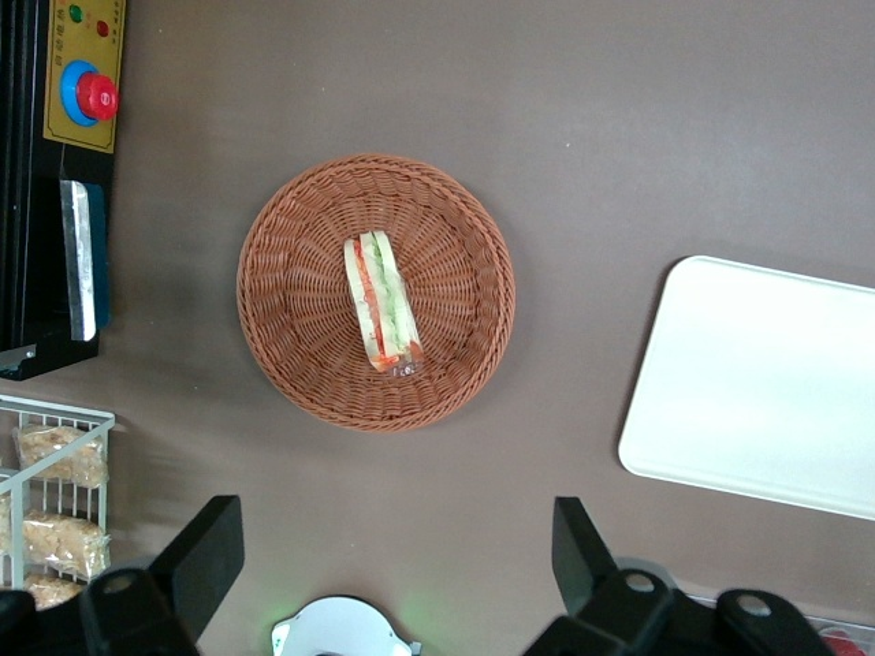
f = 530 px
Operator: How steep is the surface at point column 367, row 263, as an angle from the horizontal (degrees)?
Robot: 42
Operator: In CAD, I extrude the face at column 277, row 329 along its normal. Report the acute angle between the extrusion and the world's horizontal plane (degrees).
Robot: 34
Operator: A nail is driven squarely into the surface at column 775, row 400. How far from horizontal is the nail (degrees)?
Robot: 90
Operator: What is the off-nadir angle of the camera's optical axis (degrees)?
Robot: 13
